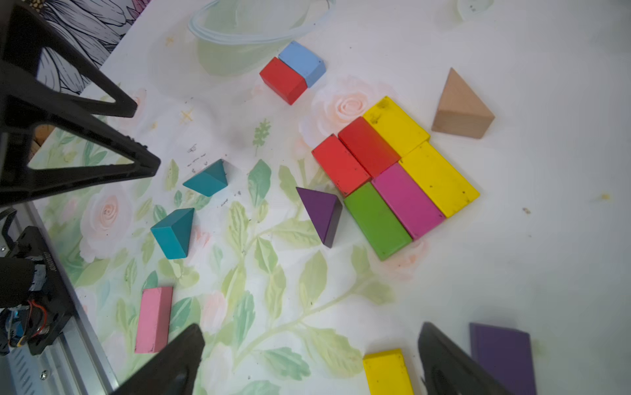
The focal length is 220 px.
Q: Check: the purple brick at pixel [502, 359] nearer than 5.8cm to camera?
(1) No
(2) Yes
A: 1
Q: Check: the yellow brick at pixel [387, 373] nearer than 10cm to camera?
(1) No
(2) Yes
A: 1
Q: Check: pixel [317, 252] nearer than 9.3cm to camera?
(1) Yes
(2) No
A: 2
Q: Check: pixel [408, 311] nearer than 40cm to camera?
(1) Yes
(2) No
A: 1
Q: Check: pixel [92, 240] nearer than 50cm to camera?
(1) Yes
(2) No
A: 1
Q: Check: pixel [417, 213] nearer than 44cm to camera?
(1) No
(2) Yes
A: 2
